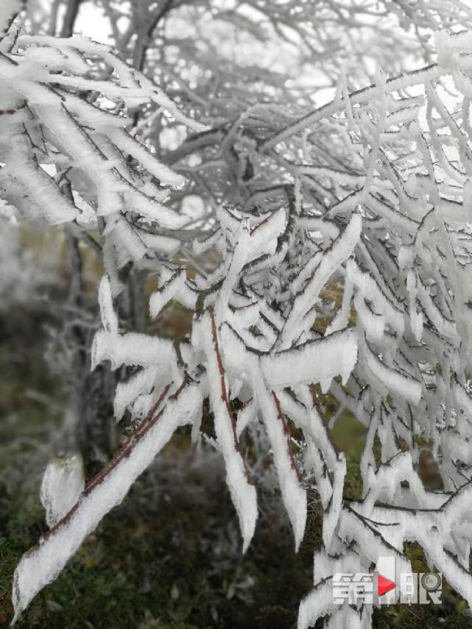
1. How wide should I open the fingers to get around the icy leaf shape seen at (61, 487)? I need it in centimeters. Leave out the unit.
2.3
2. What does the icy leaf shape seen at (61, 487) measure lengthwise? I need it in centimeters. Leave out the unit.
4.4
